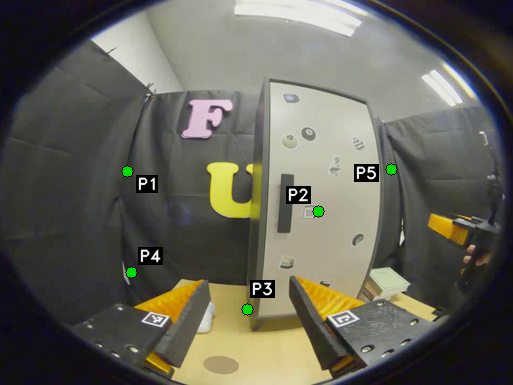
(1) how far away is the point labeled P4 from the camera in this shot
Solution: approx. 698 millimeters
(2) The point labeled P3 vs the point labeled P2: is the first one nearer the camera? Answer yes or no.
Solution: no
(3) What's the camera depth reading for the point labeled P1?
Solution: approx. 766 millimeters
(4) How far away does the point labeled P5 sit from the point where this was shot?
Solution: approx. 1031 millimeters
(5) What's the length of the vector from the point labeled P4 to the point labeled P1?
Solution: approx. 685 millimeters
